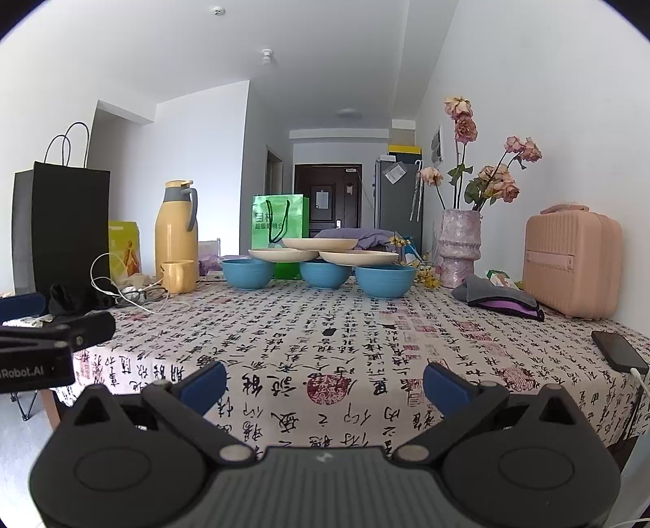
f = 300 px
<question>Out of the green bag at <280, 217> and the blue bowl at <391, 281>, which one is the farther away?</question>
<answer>The green bag.</answer>
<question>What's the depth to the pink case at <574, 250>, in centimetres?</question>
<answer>45.6 cm.</answer>
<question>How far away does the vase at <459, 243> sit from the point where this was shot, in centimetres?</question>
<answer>80.5 cm.</answer>
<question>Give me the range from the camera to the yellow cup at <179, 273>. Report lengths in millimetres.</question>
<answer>654 mm.</answer>
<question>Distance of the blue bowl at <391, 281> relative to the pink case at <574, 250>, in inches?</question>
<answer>16.2 in.</answer>
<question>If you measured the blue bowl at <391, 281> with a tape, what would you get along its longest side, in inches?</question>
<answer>4.9 in.</answer>
